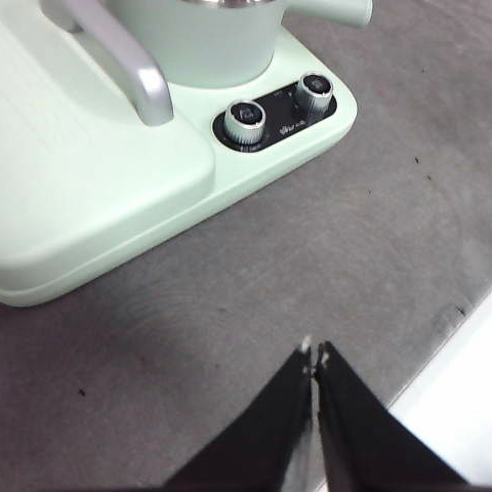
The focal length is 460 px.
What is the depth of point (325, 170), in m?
0.476
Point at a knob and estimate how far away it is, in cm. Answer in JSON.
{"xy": [244, 118], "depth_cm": 37.8}
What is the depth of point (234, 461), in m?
0.072
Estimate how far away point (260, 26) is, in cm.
38.1
